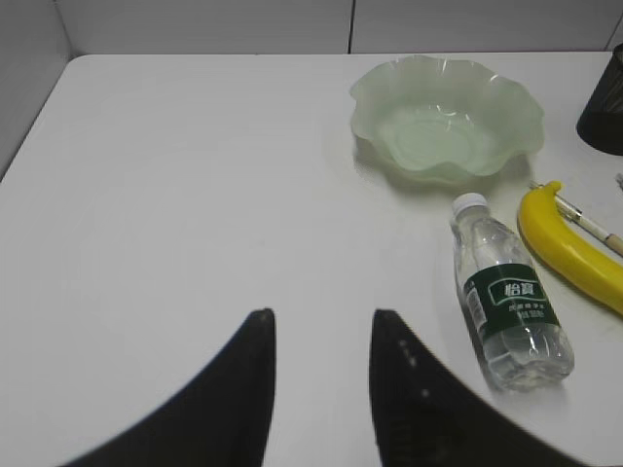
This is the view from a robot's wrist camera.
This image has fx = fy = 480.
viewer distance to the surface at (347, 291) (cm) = 41
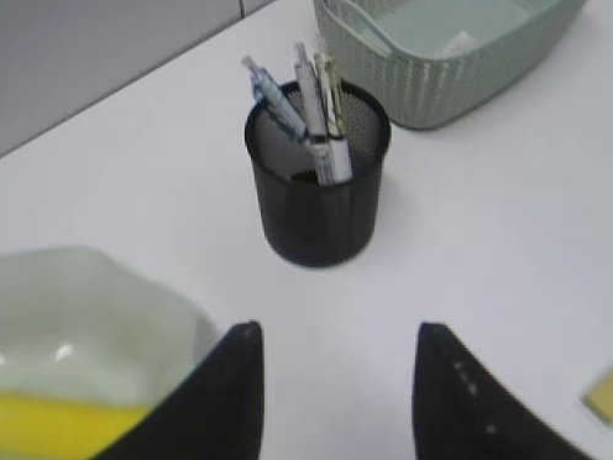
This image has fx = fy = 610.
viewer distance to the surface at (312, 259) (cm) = 39
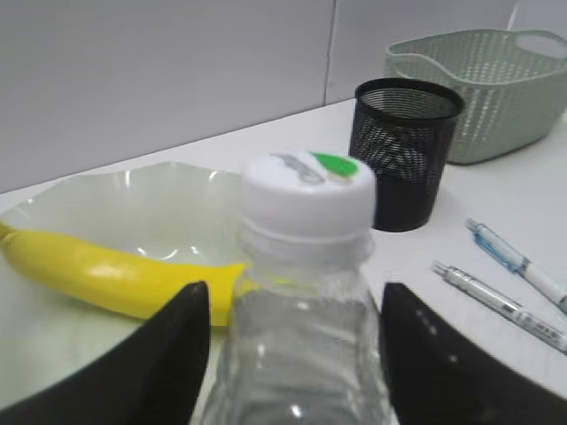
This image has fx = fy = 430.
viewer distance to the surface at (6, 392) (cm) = 21
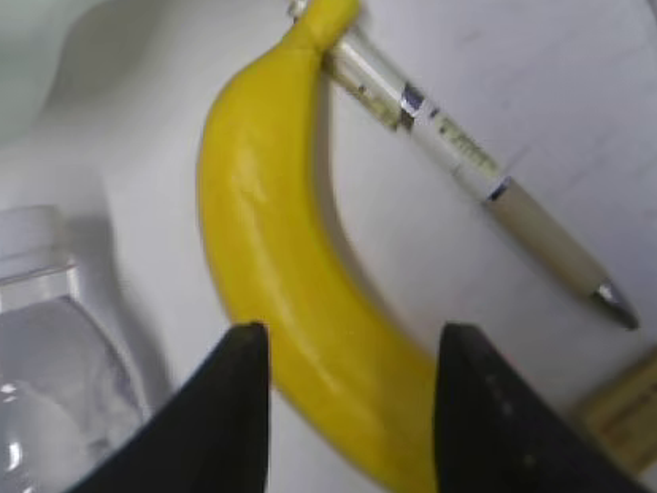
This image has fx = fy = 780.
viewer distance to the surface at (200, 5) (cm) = 24
